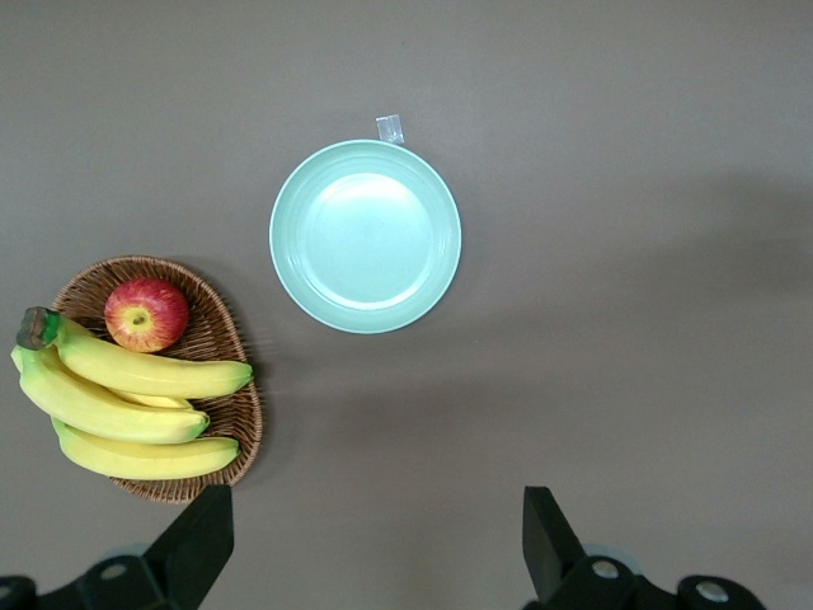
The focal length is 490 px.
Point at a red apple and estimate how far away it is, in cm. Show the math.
Pixel: (145, 310)
Opposite edges: (146, 277), (146, 351)
Size in pixels = 351 - 277 = 74 px
True size ≈ 7.3 cm
Depth = focal length * true size / size in pixels = 490 * 7.3 / 74 = 48.3 cm
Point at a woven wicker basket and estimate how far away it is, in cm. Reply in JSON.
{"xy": [210, 337], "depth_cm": 54.0}
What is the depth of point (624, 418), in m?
0.564
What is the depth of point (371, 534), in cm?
59.2
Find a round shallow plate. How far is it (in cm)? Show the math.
Pixel: (365, 221)
Opposite edges: (365, 140), (365, 332)
Size in pixels = 332 - 140 = 192 px
True size ≈ 19.7 cm
Depth = focal length * true size / size in pixels = 490 * 19.7 / 192 = 50.3 cm
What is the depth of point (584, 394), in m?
0.559
